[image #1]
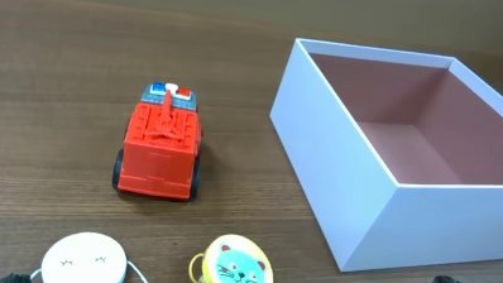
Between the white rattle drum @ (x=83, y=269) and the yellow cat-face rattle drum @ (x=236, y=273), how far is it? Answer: ~9.4 cm
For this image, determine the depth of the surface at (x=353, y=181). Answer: ~28.8 cm
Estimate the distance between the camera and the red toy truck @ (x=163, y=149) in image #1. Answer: ~26.6 cm
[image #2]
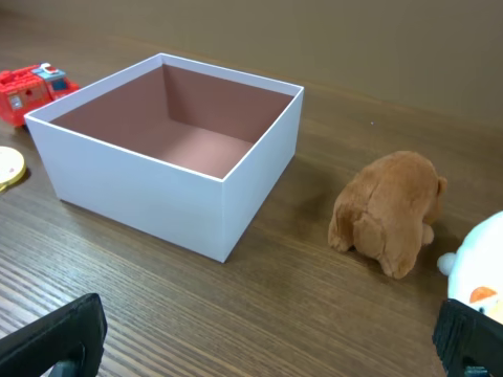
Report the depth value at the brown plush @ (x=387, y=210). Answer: ~25.9 cm
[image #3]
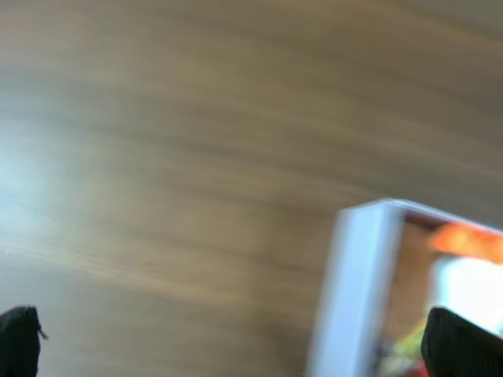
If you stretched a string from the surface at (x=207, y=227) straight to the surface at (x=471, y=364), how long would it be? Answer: ~32.9 cm
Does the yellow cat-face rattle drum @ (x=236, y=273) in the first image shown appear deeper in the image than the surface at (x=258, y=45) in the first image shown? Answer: Nope
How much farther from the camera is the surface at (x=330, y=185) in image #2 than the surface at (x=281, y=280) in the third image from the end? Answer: 10.1 cm
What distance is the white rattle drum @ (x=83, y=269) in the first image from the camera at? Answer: ~24.3 cm
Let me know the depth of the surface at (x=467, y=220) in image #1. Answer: ~29.4 cm
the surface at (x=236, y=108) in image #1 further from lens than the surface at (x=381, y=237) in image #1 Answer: Yep
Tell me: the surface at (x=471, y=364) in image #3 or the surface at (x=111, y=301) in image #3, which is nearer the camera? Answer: The surface at (x=471, y=364) in image #3
